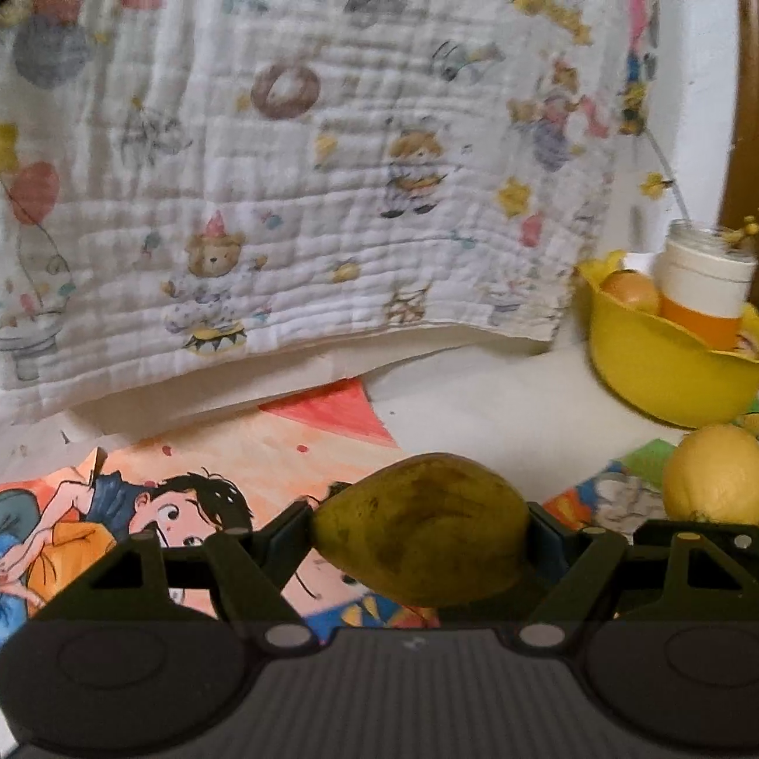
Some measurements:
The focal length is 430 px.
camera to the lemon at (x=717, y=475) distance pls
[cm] roughly 14.3 centimeters
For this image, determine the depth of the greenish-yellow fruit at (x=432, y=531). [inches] roughly 4.7 inches
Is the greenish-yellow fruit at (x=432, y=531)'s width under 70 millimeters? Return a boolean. true
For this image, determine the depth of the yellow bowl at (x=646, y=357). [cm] roughly 29.8 centimeters
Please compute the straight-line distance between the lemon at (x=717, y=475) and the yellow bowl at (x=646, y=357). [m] roughly 0.178 meters
